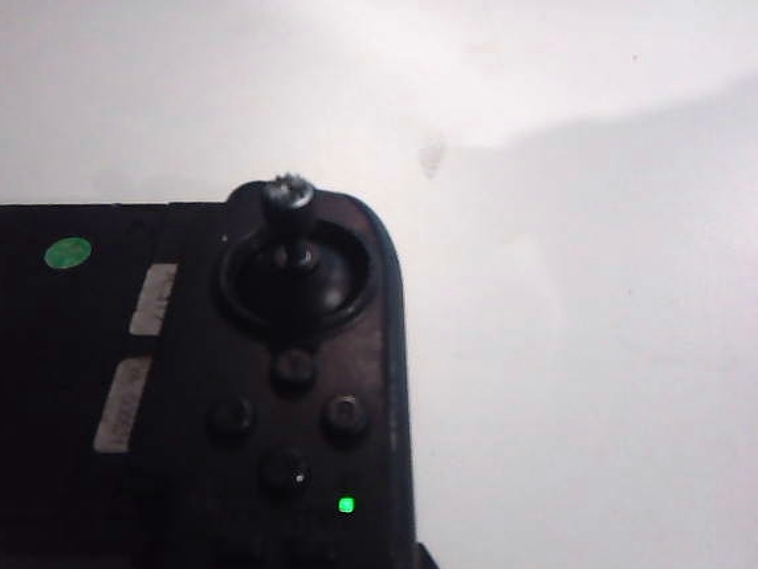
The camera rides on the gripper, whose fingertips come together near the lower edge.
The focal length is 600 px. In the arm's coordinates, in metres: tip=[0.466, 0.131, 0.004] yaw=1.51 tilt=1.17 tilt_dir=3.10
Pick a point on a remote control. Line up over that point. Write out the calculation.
Remote control: at (167, 385)
Going straight down, the gripper lands at: (285, 551)
Offset right in the image ≈ -0.018 m
Offset up in the image ≈ 0.020 m
Image right, in the arm's axes = (cos(yaw), sin(yaw)) = (cos(1.51), sin(1.51)) = (0.061, 0.998)
Image up, in the arm's axes = (-sin(yaw), cos(yaw)) = (-0.998, 0.061)
Move = offset right × image right + offset up × image up = -0.018 × (0.061, 0.998) + 0.020 × (-0.998, 0.061) = (-0.021, -0.017) m
Goal = tip + move = (0.466, 0.131) + (-0.021, -0.017) = (0.445, 0.114) m
Distance to move = √((-0.021)² + (-0.017)²) = 0.027 m
Lined up to begin with (within 0.02 m)? 0.027 ≥ 0.02, so no
